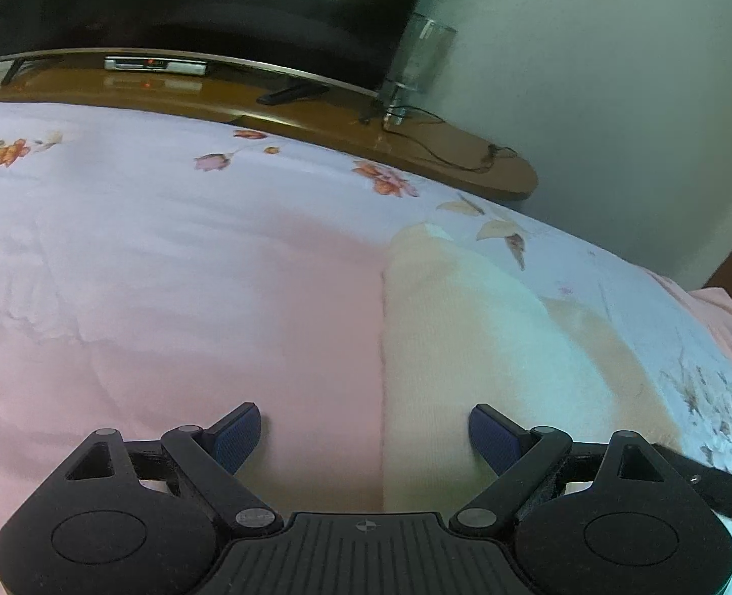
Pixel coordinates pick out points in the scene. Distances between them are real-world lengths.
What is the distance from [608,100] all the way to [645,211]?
500 millimetres

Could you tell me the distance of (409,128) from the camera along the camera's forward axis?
83.1cm

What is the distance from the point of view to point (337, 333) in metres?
0.214

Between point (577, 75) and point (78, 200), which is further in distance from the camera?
point (577, 75)

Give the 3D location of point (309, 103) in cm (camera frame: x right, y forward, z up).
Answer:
(-12.3, 74.1, 42.4)

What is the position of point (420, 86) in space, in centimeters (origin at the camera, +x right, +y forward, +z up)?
(14.0, 86.0, 54.6)

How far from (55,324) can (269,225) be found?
0.162m

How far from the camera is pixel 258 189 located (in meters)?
0.291

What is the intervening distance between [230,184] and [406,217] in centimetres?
15.6

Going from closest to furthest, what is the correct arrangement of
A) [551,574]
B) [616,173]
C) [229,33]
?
[551,574], [229,33], [616,173]

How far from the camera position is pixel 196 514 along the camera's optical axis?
0.185ft

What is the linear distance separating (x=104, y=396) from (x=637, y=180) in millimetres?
1524

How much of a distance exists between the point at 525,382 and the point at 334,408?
0.091 meters

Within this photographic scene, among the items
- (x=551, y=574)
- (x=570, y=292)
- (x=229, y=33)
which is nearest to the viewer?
(x=551, y=574)

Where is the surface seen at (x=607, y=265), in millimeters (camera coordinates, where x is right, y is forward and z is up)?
(351, 469, 51)

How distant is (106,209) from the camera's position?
0.215m

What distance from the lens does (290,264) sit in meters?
0.242

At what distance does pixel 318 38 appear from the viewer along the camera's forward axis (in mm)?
650

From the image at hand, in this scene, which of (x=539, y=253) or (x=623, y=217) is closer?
(x=539, y=253)

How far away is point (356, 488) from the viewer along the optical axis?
0.501ft

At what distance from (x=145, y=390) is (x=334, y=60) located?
0.768 metres

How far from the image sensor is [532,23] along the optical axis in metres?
0.770
